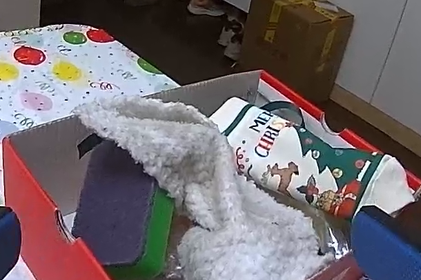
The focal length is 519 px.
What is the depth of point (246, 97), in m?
0.540
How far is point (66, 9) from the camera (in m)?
2.657
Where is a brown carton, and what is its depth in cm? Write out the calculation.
Pixel: (296, 36)
Opposite edges: (247, 16), (341, 60)
Apparent span = √((341 - 247)² + (60 - 16)²) = 104 px
Real span ≈ 43.8 cm
Depth = focal length · real span / apparent span = 519 · 43.8 / 104 = 218.6 cm
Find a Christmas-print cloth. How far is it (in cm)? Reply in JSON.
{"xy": [303, 160], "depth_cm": 39.8}
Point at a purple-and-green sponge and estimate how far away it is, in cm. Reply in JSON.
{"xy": [124, 212], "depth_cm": 34.4}
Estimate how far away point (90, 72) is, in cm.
68.3
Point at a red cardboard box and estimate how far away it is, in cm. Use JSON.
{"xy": [82, 270], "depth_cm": 30.0}
